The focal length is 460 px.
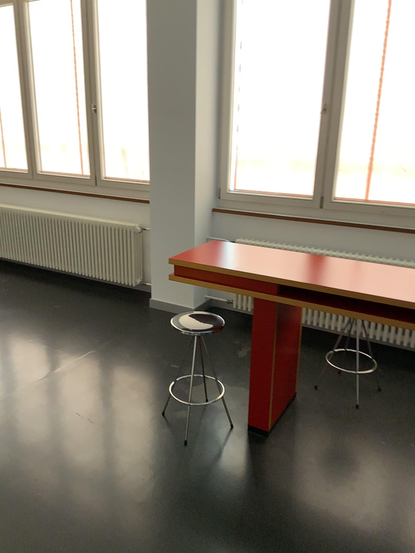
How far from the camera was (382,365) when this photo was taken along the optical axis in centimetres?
327

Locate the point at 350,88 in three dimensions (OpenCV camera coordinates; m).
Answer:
(1.03, -1.30, 3.31)

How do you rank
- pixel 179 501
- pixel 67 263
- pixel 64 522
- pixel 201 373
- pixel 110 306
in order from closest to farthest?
1. pixel 64 522
2. pixel 179 501
3. pixel 201 373
4. pixel 110 306
5. pixel 67 263

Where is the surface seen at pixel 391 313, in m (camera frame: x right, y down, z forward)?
(0.78, 0.18, 1.96)

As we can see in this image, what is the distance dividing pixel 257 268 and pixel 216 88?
2027 millimetres

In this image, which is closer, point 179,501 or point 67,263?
point 179,501

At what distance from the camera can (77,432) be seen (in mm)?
2441

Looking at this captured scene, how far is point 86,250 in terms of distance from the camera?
458 cm

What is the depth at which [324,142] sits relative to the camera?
3361mm

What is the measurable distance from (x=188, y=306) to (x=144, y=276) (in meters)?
0.59

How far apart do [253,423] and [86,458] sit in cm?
86

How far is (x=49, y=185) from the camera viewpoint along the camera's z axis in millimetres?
4863

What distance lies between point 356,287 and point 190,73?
2151 millimetres

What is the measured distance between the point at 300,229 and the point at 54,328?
2.10m

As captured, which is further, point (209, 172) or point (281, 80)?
point (209, 172)

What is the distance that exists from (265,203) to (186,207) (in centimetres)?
65

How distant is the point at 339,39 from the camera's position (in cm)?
317

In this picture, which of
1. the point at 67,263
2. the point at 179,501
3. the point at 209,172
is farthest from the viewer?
the point at 67,263

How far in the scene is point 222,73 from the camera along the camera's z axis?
3.68 meters

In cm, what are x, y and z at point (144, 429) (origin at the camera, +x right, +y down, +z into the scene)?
(-33, 86, 248)

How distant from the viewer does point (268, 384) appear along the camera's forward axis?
2.43 m

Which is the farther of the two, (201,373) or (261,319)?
(201,373)

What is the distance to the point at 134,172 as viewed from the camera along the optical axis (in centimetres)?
448
